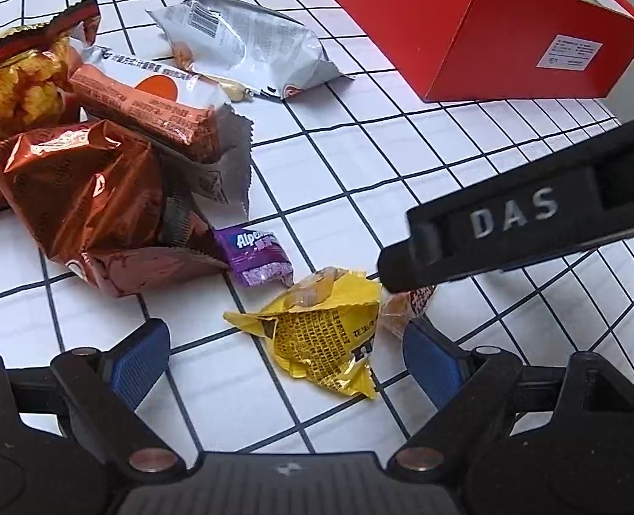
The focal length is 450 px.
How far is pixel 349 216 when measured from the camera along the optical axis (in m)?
0.232

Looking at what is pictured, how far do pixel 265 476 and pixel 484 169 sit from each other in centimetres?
26.6

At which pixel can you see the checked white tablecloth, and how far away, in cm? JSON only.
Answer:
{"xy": [413, 152], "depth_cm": 27.2}

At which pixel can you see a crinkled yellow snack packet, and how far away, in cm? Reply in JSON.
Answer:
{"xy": [323, 334], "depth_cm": 16.3}

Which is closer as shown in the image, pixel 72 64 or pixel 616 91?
pixel 72 64

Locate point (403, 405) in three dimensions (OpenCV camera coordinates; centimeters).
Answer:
(3.7, 6.3, 18.4)

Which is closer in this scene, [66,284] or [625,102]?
[66,284]

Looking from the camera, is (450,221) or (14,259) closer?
(450,221)

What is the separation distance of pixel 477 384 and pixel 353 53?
0.291 m

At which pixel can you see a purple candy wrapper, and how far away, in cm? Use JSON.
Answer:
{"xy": [257, 255], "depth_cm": 18.2}

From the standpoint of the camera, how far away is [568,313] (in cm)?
23.4

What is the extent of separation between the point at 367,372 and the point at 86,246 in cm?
11.6

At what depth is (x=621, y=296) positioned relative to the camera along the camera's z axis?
25.3 centimetres

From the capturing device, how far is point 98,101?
0.511ft

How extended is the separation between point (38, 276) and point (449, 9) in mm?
279

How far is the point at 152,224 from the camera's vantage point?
0.474ft

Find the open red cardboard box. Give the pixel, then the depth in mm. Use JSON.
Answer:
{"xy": [463, 6], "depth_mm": 240}

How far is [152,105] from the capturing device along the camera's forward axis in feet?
0.512

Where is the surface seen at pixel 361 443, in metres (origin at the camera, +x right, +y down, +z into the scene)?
(0.018, 0.075, 0.172)

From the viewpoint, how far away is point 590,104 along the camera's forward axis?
1.273ft

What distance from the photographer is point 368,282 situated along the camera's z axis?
0.165 metres
